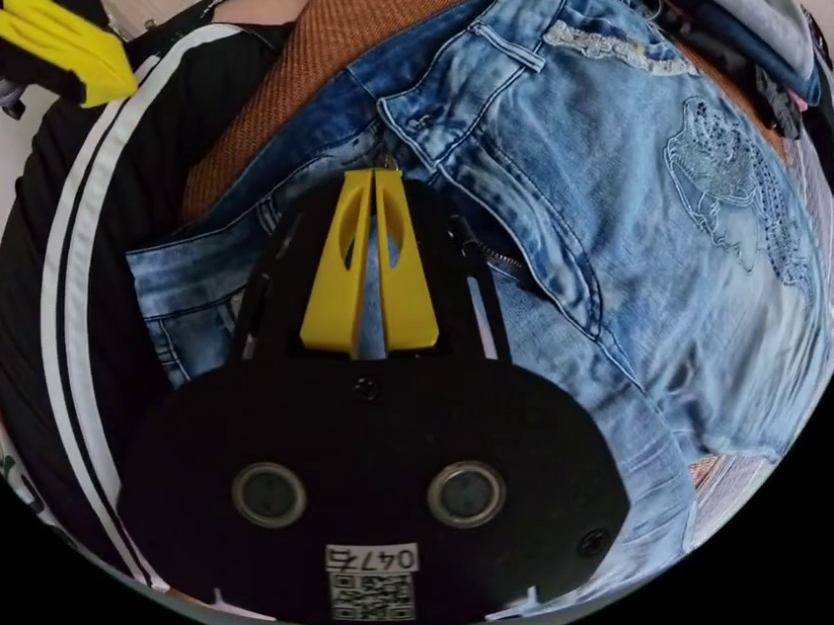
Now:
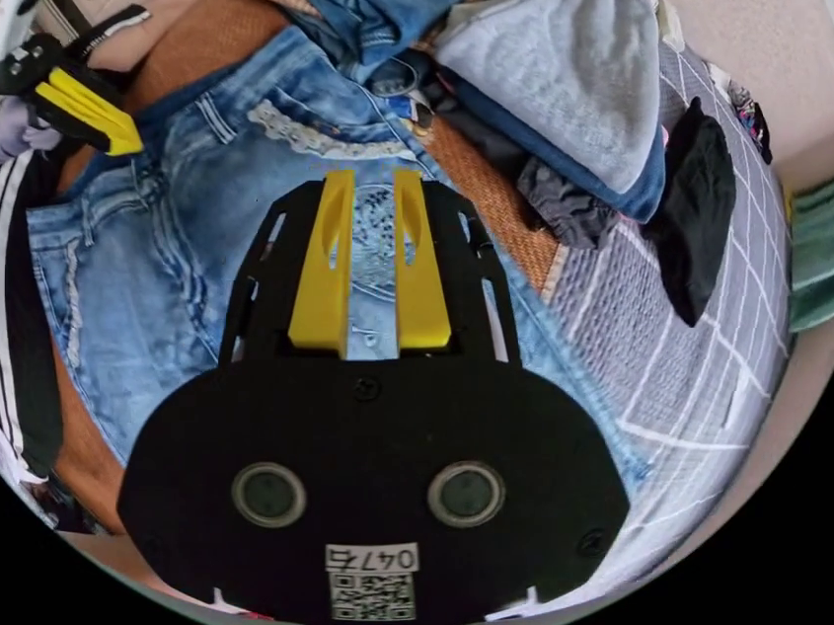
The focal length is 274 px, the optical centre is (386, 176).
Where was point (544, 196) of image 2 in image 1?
[772, 94]
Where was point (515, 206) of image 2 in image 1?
[754, 110]
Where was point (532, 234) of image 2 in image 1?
[769, 131]
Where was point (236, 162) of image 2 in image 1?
[571, 88]
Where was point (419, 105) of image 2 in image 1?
[662, 30]
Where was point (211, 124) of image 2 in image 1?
[511, 54]
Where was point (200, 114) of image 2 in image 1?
[484, 39]
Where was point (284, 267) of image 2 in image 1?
on the gripper
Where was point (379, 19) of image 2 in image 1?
out of view
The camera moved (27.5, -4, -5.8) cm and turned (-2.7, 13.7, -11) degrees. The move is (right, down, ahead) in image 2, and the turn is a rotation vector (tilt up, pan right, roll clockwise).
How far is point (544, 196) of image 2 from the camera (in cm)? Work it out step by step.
Same point in image 1: (772, 94)
Lens distortion: too large to triangulate
Estimated depth ≈ 26.4 cm
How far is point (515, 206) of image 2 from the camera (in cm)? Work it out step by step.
Same point in image 1: (754, 110)
Lens distortion: too large to triangulate
Estimated depth ≈ 29.5 cm
